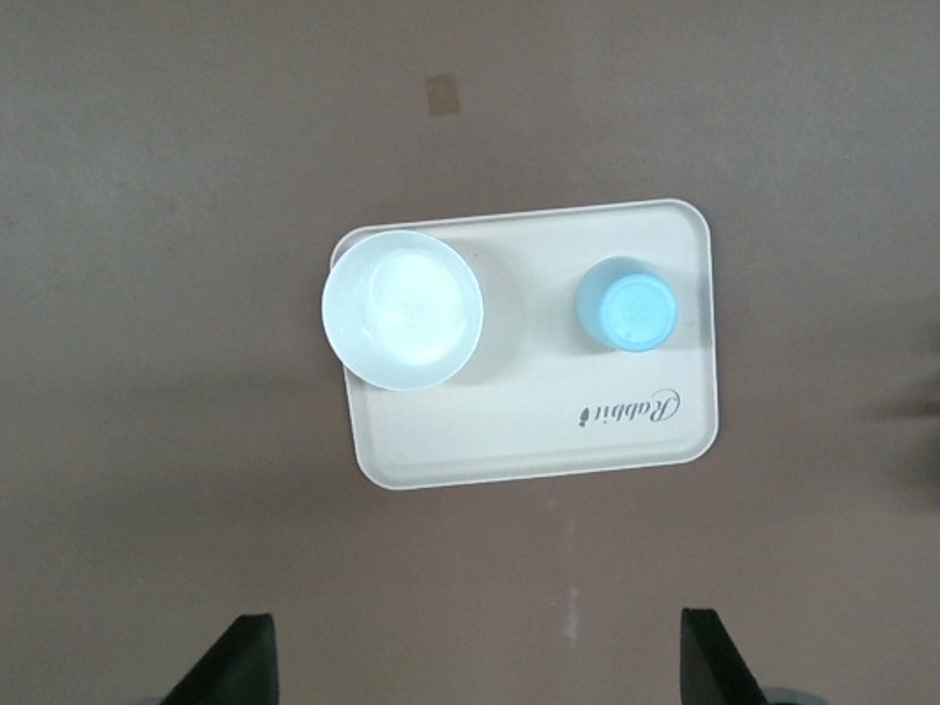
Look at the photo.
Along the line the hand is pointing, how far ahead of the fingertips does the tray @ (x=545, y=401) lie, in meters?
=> 0.417 meters
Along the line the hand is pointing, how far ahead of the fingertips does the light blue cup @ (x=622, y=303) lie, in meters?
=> 0.312 meters
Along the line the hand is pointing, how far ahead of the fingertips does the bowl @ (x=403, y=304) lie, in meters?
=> 0.390 meters
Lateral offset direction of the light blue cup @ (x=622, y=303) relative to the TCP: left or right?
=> Right
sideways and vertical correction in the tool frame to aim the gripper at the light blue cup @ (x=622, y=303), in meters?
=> 0.076 meters right, 0.077 meters up
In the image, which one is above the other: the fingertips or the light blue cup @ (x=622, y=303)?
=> The light blue cup @ (x=622, y=303)
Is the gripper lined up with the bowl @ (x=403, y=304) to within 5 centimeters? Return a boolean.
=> False
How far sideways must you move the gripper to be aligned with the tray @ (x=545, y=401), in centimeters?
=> 2.7 centimeters right
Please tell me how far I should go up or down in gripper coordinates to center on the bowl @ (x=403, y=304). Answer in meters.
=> 0.076 meters up
